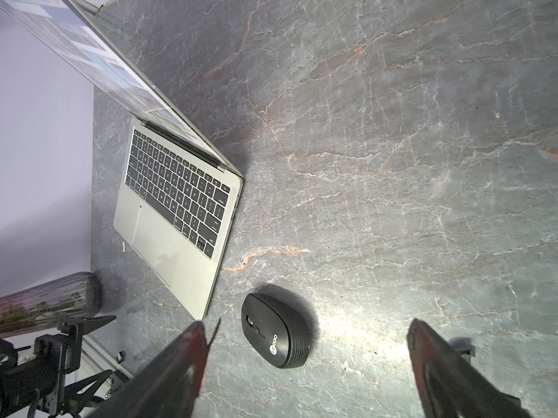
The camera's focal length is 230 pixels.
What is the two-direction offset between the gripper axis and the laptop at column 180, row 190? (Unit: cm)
20 cm to the left, then 6 cm down.
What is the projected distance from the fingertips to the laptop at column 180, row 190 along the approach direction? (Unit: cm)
27 cm.
